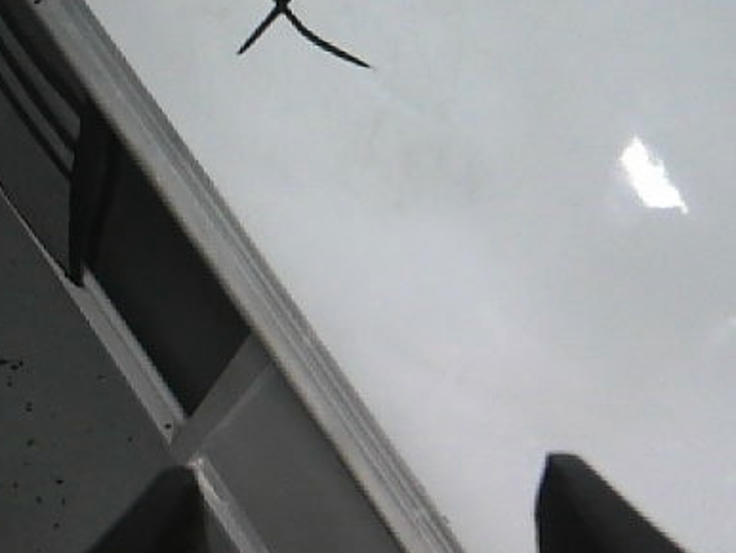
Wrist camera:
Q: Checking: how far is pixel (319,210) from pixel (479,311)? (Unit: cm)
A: approx. 6.7 centimetres
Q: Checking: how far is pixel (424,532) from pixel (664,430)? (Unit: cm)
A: approx. 9.3 centimetres
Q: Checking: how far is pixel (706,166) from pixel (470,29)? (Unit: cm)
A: approx. 8.5 centimetres
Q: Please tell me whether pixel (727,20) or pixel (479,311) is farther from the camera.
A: pixel (479,311)
